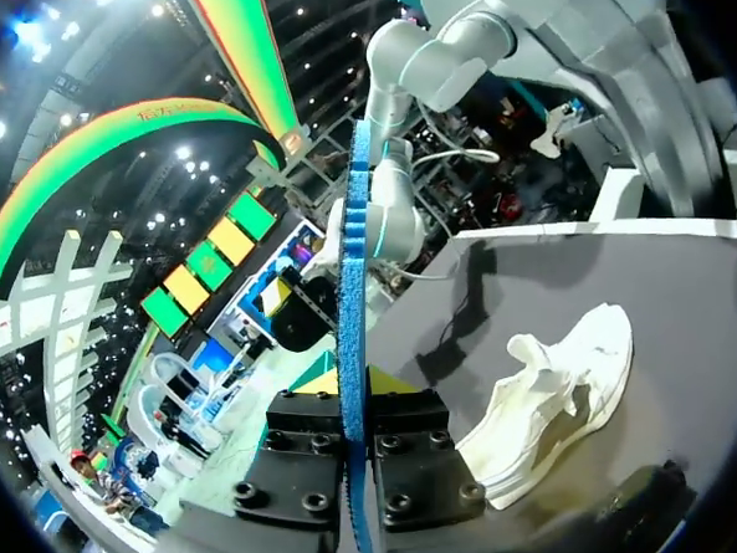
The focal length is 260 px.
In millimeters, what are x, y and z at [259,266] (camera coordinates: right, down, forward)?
(-2981, -263, 6755)

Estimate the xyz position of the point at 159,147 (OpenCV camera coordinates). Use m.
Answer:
(-3.959, -2.418, 3.340)

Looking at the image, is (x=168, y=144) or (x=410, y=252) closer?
(x=410, y=252)

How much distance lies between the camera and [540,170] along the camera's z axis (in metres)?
2.271

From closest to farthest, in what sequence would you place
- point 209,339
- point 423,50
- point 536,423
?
1. point 536,423
2. point 423,50
3. point 209,339

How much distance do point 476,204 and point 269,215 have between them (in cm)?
557.0

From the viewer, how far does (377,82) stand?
15.88 inches

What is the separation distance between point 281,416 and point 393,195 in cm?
48.5

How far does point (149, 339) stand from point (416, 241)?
314.37 inches

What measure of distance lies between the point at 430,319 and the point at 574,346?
19.80 inches

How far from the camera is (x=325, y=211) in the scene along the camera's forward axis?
2.305 m

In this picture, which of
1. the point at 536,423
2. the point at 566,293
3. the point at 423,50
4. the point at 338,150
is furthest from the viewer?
the point at 338,150

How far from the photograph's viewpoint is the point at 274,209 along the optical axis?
6.726m

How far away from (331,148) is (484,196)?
168.4cm

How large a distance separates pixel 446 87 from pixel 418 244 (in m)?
0.284

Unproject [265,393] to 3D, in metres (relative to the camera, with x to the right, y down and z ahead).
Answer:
(-2.056, 2.340, 4.611)

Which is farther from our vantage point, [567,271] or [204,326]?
[204,326]

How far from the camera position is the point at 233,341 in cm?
631.8

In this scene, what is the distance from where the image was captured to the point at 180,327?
572.1cm

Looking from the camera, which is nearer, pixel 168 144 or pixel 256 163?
pixel 168 144

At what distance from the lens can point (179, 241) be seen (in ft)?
19.095

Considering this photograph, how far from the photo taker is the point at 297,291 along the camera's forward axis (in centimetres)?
31.4

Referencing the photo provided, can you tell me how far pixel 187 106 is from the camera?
3182 mm
